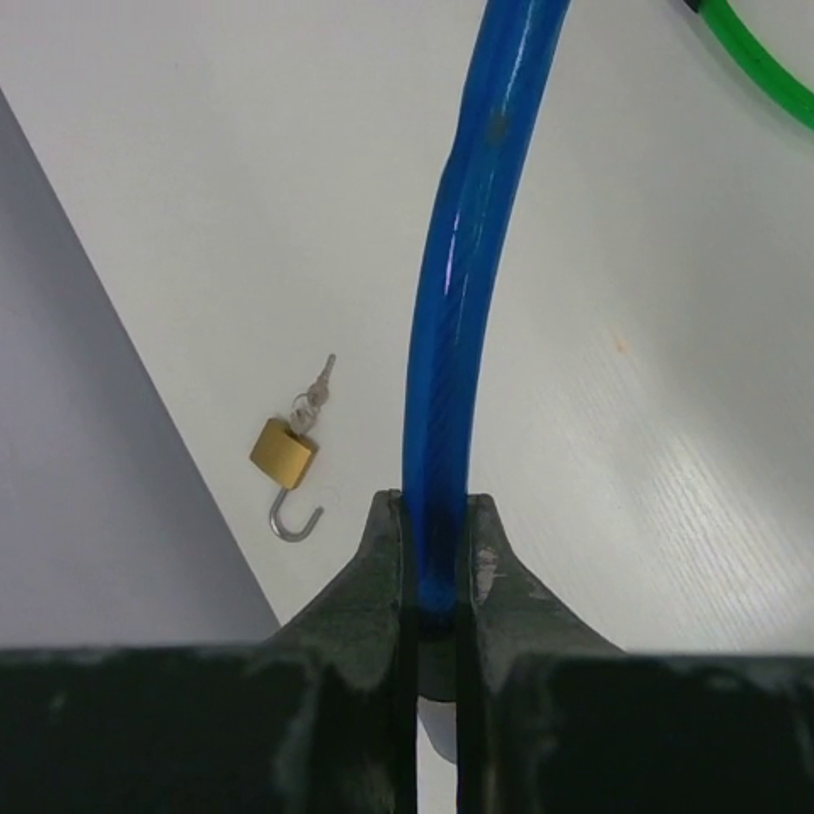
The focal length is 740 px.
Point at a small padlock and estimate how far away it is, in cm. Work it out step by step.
Location: (284, 453)
Endpoints: (260, 436), (306, 471)
Size in the image = sqrt((306 - 260)**2 + (471 - 436)**2) = 58 px
Actual size ~ 3.8 cm
Distance from the camera = focal length * actual size / size in the image = 740 * 3.8 / 58 = 48.5 cm
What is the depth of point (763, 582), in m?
0.376
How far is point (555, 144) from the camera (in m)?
0.392
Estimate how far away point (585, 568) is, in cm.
40.9
